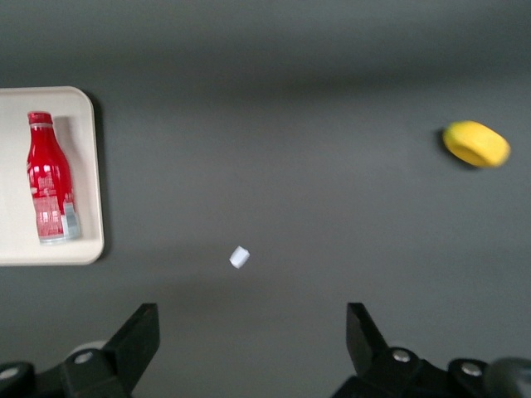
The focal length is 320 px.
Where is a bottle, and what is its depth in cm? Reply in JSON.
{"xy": [48, 170], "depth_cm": 46.0}
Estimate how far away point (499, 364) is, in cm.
15.9
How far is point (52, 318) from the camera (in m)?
0.51
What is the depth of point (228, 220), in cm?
49.6
